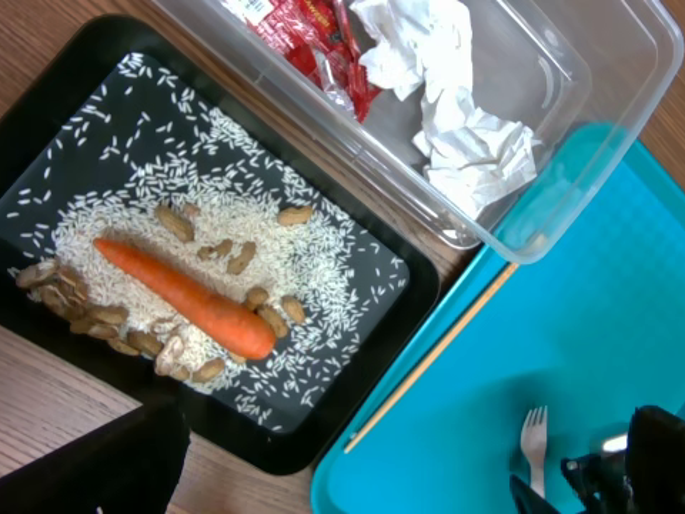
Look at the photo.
Relative to the end effector, the carrot at pixel (230, 323) falls on the left.
To bring the jaws onto the fork at pixel (535, 423) vertically in the wrist view, the gripper should travel 241 millimetres down.
The gripper is lined up with the black tray at pixel (113, 36) once it moves 181 millimetres to the left and 71 millimetres up.
The Euclidean distance from the gripper fingertips to the thin wooden stick at pixel (497, 284) is 302 millimetres.
